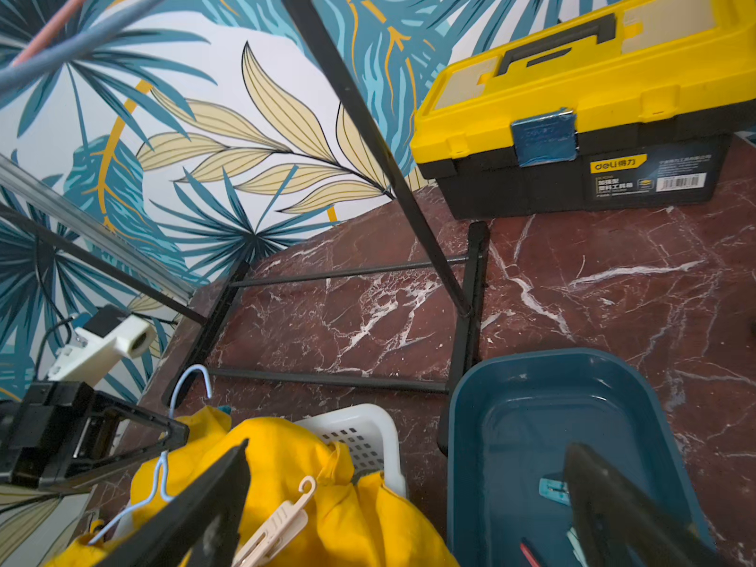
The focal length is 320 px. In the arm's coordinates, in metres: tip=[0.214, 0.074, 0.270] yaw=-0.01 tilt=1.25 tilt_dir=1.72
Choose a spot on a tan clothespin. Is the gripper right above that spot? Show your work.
Tan clothespin: pixel (286, 522)
Where the gripper would land: (536, 549)
Gap right in the picture ≈ -0.146 m
Gap up in the picture ≈ 0.007 m
Picture right, in the arm's axes = (cos(yaw), sin(yaw)) = (cos(-0.01), sin(-0.01)) = (1.000, -0.010)
Picture up, in the arm's axes = (-sin(yaw), cos(yaw)) = (0.010, 1.000)
Move = gap right × picture right + gap up × picture up = -0.146 × (1.000, -0.010) + 0.007 × (0.010, 1.000) = (-0.146, 0.008) m
Goal = tip + move = (0.214, 0.074) + (-0.146, 0.008) = (0.068, 0.082) m
Length of the move = √((-0.146)² + 0.008²) = 0.146 m
Lined up (within 0.02 m)? 0.146 ≥ 0.02, so no
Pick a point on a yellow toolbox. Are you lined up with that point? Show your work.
Yellow toolbox: pixel (597, 113)
Where the gripper would land: (536, 549)
Gap right in the picture ≈ 0.164 m
Gap up in the picture ≈ 0.313 m
Picture right, in the arm's axes = (cos(yaw), sin(yaw)) = (cos(-0.01), sin(-0.01)) = (1.000, -0.010)
Picture up, in the arm's axes = (-sin(yaw), cos(yaw)) = (0.010, 1.000)
Move = gap right × picture right + gap up × picture up = 0.164 × (1.000, -0.010) + 0.313 × (0.010, 1.000) = (0.167, 0.311) m
Goal = tip + move = (0.214, 0.074) + (0.167, 0.311) = (0.381, 0.385) m
Length of the move = √(0.167² + 0.311²) = 0.353 m
Lined up (within 0.02 m)? 0.353 ≥ 0.02, so no
